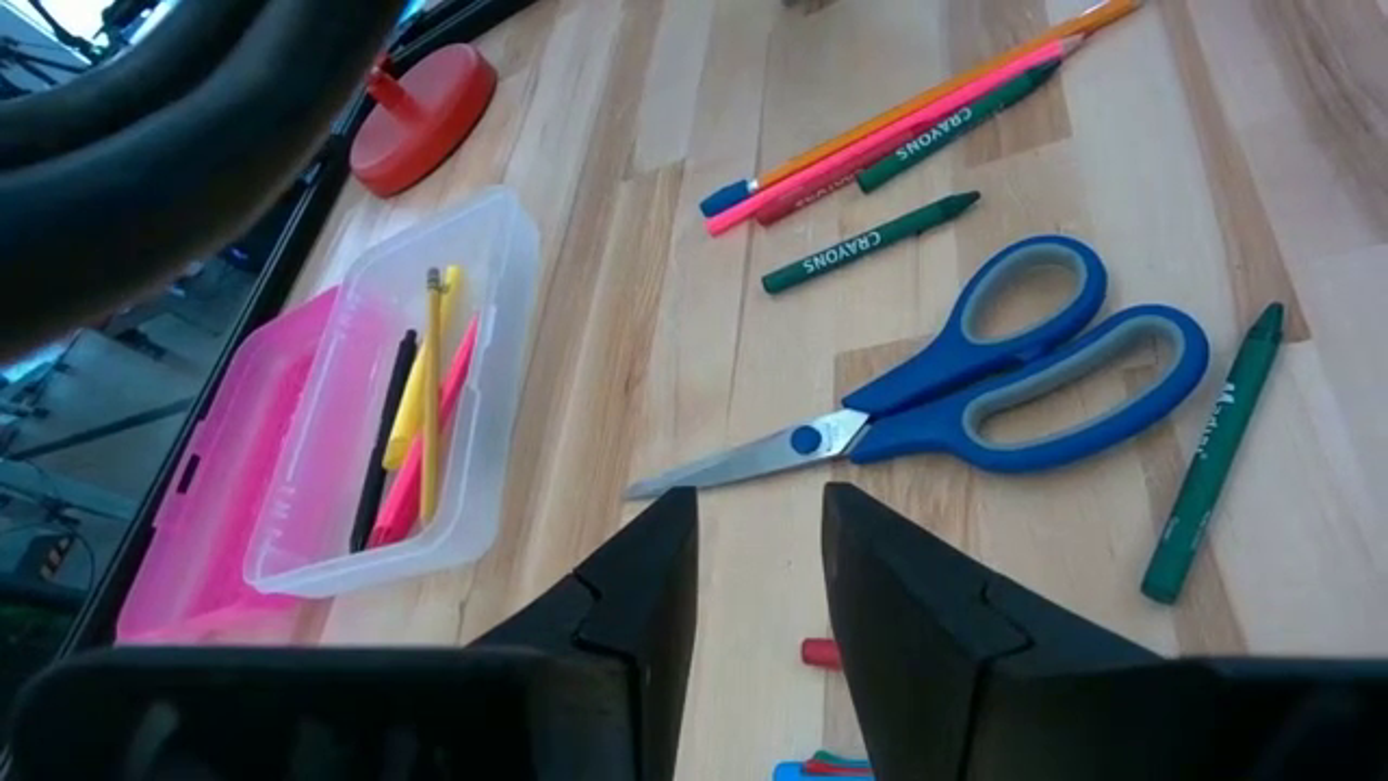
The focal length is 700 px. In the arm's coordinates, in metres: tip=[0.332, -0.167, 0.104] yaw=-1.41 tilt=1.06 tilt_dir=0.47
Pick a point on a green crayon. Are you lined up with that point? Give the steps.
Green crayon: at (866, 241)
Spot straight below the gripper: (932, 684)
Offset right in the picture ≈ 0.008 m, after correcting for the viewing angle (in raw pixels, the point is left of the landing spot)
Offset up in the picture ≈ 0.162 m
Picture right, in the arm's axes = (cos(yaw), sin(yaw)) = (cos(-1.41), sin(-1.41)) = (0.160, -0.987)
Picture up, in the arm's axes = (-sin(yaw), cos(yaw)) = (0.987, 0.160)
Move = offset right × picture right + offset up × picture up = 0.008 × (0.160, -0.987) + 0.162 × (0.987, 0.160) = (0.161, 0.018) m
Goal = tip + move = (0.332, -0.167) + (0.161, 0.018) = (0.493, -0.149) m
Length of the move = √(0.161² + 0.018²) = 0.162 m
Lined up (within 0.02 m)? 0.162 ≥ 0.02, so no
